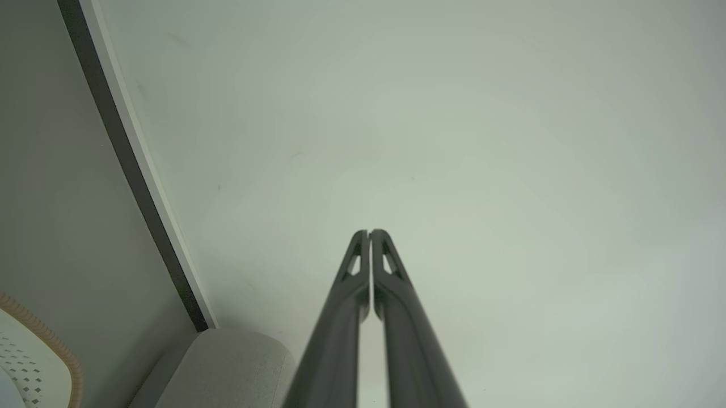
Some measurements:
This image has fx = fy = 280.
point (170,323) distance from lens (mm): 715
viewer distance to point (343,204) (mm): 607
nearest pick (point (591,280), point (178,85)): point (178,85)
point (508,73) depth (from camera) (mm): 474
